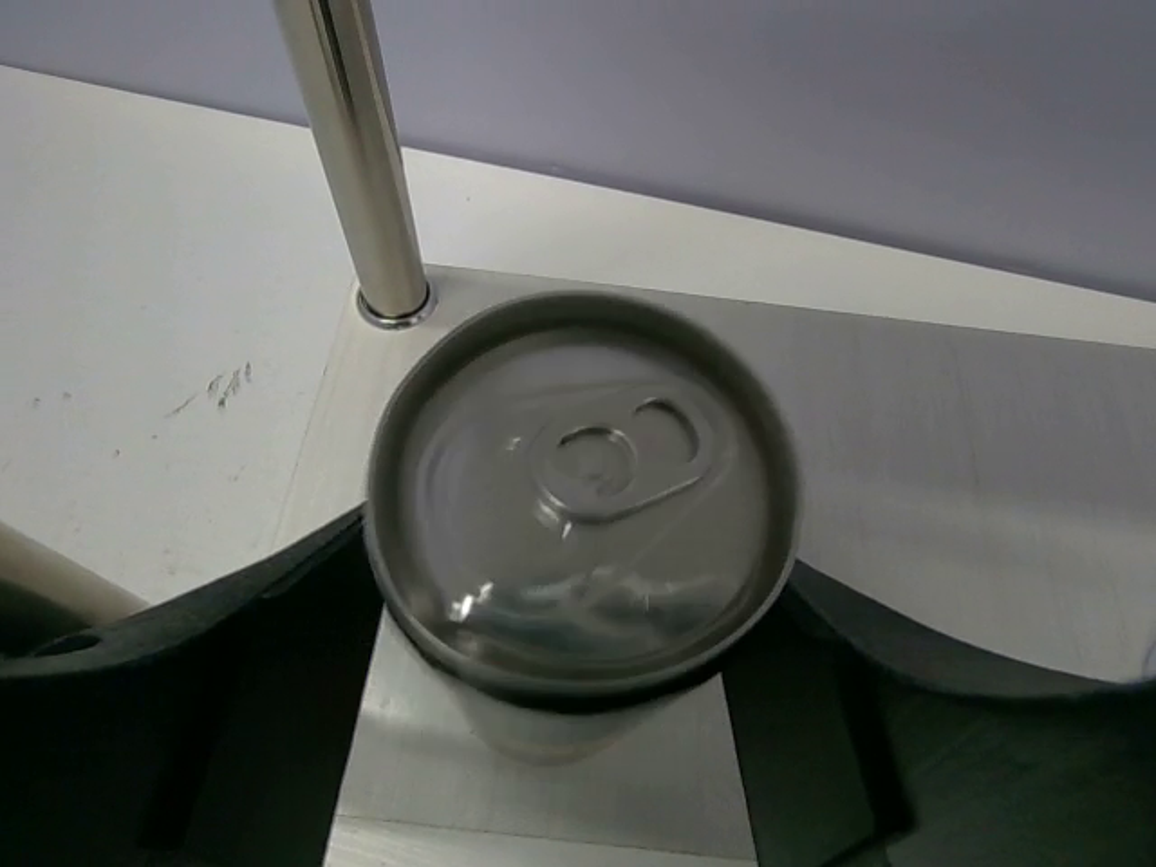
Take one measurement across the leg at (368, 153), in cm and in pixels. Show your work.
Physical size ≈ 2.3 cm
Edges: (323, 167), (398, 145)
Apparent size = √((398 − 323)² + (167 − 145)²) = 78 px
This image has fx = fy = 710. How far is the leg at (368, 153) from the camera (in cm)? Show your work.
Depth = focal length × physical size / apparent size = 710 × 2.3 / 78 = 20.9 cm
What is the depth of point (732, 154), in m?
0.37
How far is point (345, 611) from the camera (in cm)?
12.3
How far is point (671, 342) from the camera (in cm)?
10.2
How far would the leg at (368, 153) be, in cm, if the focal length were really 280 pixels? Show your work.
Depth = focal length × physical size / apparent size = 280 × 2.3 / 78 = 8.3 cm
